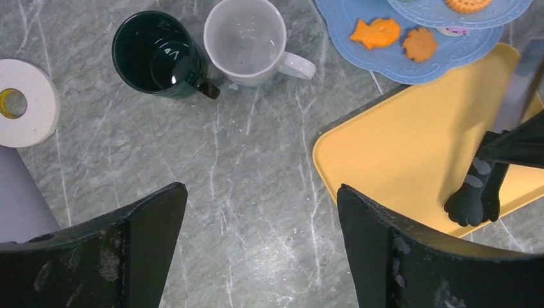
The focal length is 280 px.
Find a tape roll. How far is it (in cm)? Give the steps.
Position in the image: (22, 102)
Opposite edges: (30, 64), (30, 145)
Size in pixels = 145 - 64 = 81 px
Real size ≈ 11.2 cm
Depth = focal length × real size / size in pixels = 280 × 11.2 / 81 = 38.7 cm
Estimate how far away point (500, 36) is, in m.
0.355
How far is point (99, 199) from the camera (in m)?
0.401
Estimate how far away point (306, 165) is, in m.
0.393
